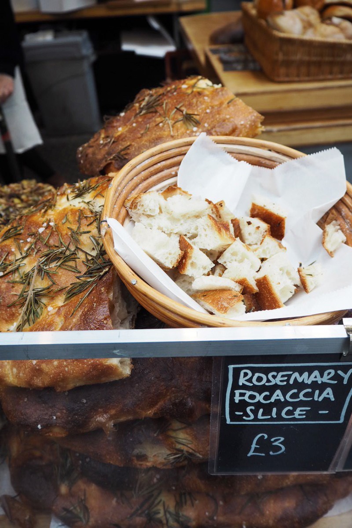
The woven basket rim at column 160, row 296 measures 218 millimetres across.
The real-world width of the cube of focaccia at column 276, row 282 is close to 38 millimetres.
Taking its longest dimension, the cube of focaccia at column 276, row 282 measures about 56 millimetres.
